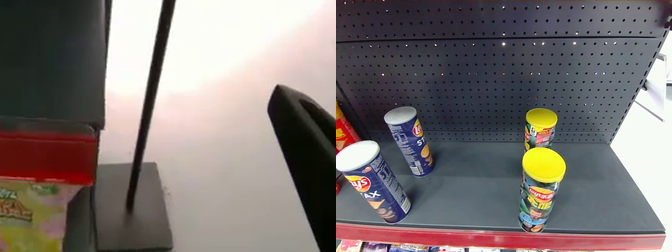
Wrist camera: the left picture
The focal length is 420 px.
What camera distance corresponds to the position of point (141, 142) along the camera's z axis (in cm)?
101.7

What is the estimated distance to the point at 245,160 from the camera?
142.7cm

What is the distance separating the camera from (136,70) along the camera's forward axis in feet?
5.275

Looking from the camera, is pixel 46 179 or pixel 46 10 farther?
pixel 46 10

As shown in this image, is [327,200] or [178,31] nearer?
[327,200]

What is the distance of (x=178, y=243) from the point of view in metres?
1.214

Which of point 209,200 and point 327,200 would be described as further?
point 209,200

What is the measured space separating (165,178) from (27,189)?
84.4cm

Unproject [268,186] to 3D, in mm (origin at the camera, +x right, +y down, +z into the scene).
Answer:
(295, 186, 1383)

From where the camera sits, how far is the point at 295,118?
12.0cm

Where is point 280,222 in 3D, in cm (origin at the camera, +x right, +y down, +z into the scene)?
(31.5, 27.9, 131.9)

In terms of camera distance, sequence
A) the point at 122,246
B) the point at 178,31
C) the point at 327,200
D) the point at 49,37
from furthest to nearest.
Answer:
the point at 178,31 → the point at 122,246 → the point at 49,37 → the point at 327,200

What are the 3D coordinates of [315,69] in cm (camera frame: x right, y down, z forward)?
(54.7, -22.1, 175.3)

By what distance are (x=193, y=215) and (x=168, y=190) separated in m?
0.104

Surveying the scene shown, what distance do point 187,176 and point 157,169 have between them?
0.335 feet

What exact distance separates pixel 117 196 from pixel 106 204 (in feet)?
0.138

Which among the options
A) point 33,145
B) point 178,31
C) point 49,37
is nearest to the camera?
point 33,145

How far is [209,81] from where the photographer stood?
161.0cm

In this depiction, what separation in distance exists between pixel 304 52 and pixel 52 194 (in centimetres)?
150.8

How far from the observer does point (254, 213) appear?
1.319 meters

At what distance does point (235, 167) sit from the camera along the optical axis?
4.602ft

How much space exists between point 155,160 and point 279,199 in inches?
15.14

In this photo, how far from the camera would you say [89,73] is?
0.310m
